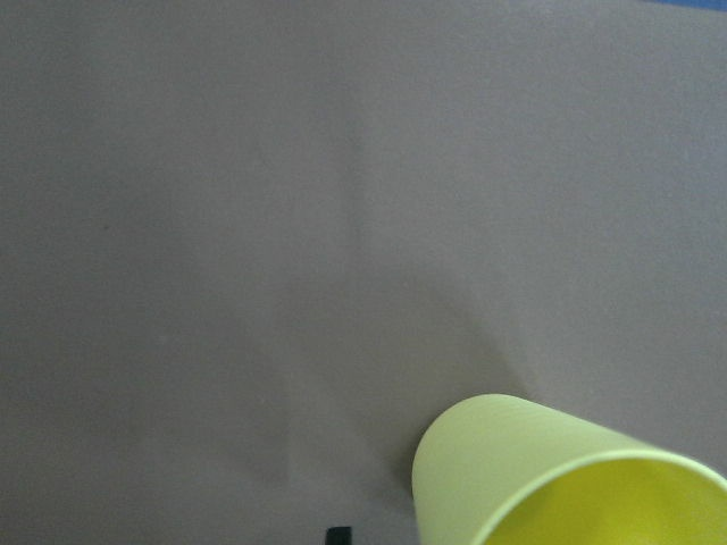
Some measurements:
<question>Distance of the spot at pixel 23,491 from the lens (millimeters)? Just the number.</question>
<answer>173</answer>
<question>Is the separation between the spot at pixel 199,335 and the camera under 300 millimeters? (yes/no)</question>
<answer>Yes</answer>
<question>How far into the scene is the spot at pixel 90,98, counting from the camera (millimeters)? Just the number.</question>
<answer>170</answer>
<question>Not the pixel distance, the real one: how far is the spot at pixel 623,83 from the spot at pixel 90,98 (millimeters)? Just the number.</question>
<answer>184</answer>
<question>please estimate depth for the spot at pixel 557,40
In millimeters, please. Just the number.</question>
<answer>187</answer>
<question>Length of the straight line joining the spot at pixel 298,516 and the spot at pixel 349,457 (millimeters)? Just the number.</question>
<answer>27</answer>
